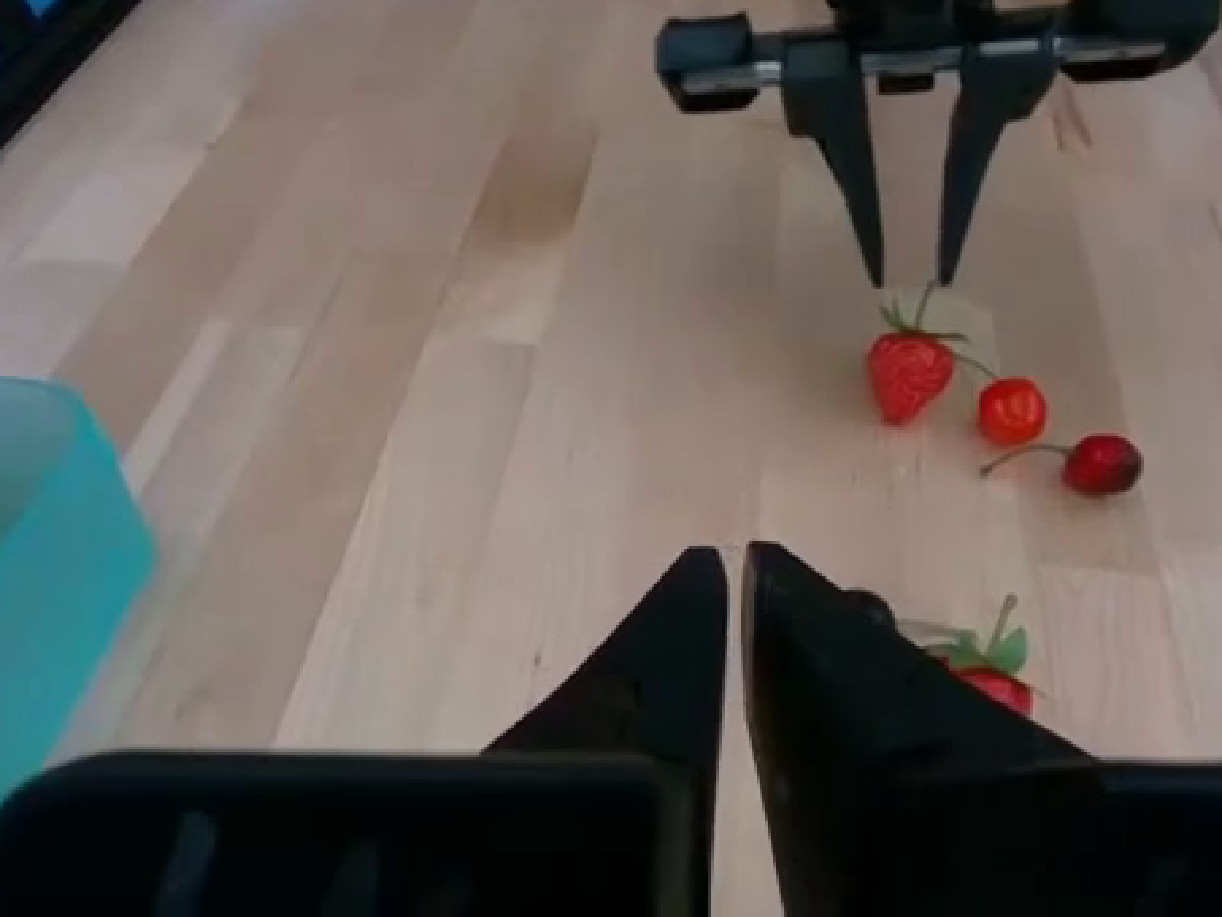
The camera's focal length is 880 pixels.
How wide must the gripper open to fit around the small red fruit @ column 1009, row 404? ~2.5cm
Could you estimate how far the small red fruit @ column 1009, row 404 is from the camera? ~32.7cm
